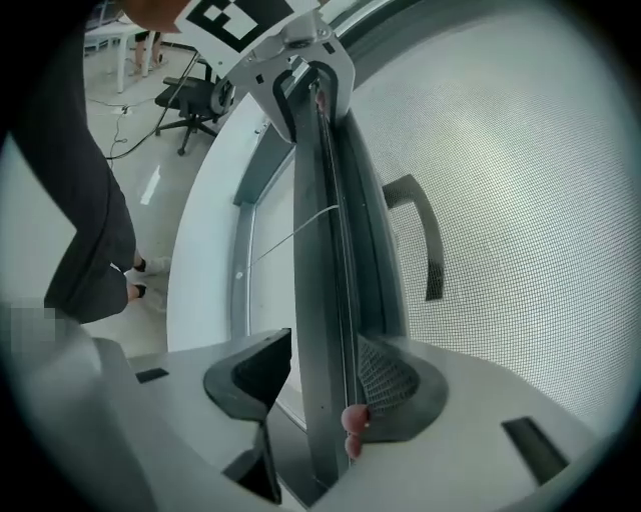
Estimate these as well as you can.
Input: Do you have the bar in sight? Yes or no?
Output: yes
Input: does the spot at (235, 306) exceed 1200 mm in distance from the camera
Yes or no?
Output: no
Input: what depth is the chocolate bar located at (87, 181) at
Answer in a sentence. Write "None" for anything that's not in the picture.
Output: None
